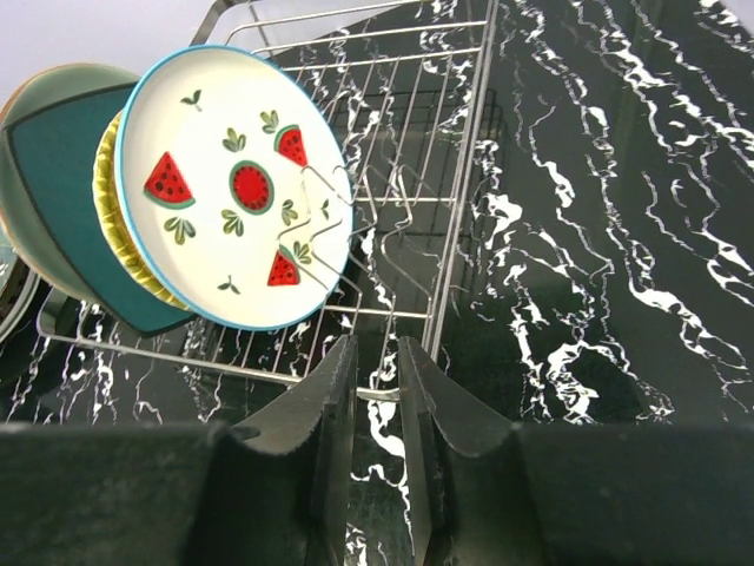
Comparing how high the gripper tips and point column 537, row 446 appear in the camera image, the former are higher.
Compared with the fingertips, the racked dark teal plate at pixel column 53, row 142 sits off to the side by 22.6 centimeters to the left.
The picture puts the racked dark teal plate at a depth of 31.7 centimeters.
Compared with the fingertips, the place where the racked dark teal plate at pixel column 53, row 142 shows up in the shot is higher.
